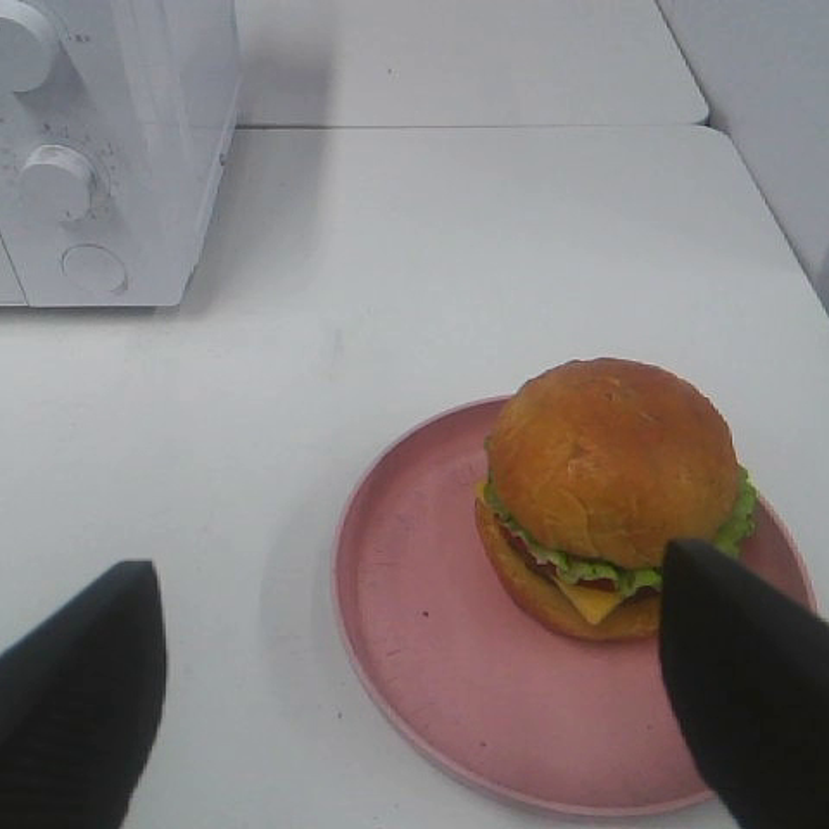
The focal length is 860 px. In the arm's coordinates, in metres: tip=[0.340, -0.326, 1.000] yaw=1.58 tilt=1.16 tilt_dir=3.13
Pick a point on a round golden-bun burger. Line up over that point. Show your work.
Round golden-bun burger: at (608, 493)
Where the gripper would land: below the image
Gap right in the image ≈ 0.088 m
Gap up in the image ≈ 0.152 m
Image right, in the arm's axes = (cos(yaw), sin(yaw)) = (cos(1.58), sin(1.58)) = (-0.009, 1.000)
Image up, in the arm's axes = (-sin(yaw), cos(yaw)) = (-1.000, -0.009)
Move = gap right × image right + gap up × image up = 0.088 × (-0.009, 1.000) + 0.152 × (-1.000, -0.009) = (-0.153, 0.087) m
Goal = tip + move = (0.340, -0.326) + (-0.153, 0.087) = (0.187, -0.239) m
Distance to move = √((-0.153)² + 0.087²) = 0.176 m
Lined up before the move (within 0.02 m)? 0.176 ≥ 0.02, so no
